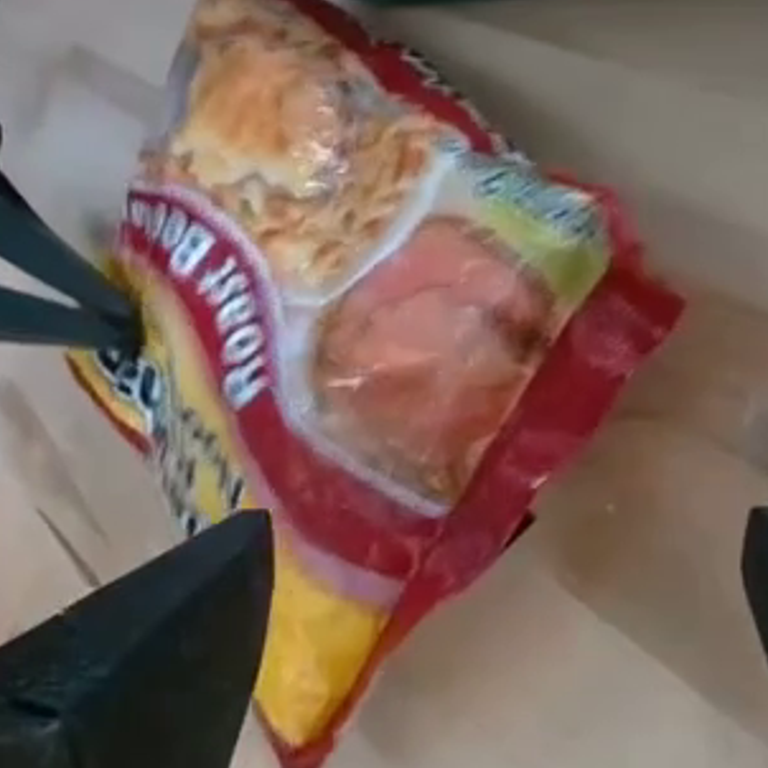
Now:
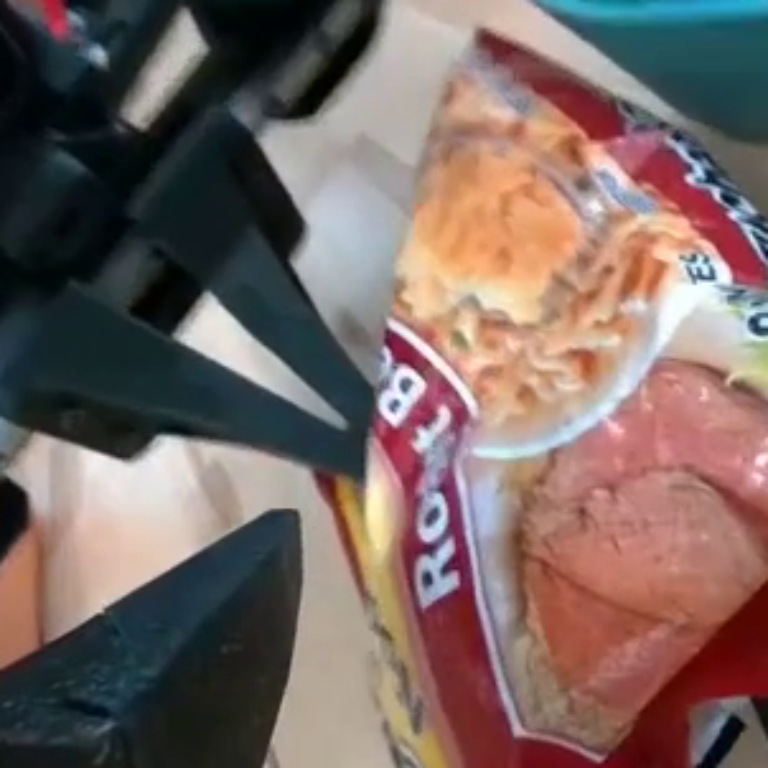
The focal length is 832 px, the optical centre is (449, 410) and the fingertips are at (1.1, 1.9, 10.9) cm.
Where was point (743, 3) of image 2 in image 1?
out of view
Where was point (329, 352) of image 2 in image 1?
[43, 239]
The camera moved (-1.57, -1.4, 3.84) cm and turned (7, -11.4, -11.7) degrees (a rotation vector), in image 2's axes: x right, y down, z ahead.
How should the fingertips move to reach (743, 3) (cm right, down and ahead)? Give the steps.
Same point in image 1: out of view, so can't triangulate
Depth by eye ≈ 10.7 cm
Right of the camera = (x − centre x) × depth / focal length = (743 − 449) × 10.7 / 832 = 3.8 cm
Down from the camera = (y − centre y) × depth / focal length = (3 − 410) × 10.7 / 832 = -5.2 cm
Offset = (right, down, depth) − fingertips = (3.8, -5.2, 10.7) − (1.1, 1.9, 10.9) = (2.7, -7.1, -0.2) cm
Is that point where the fingertips would close? no
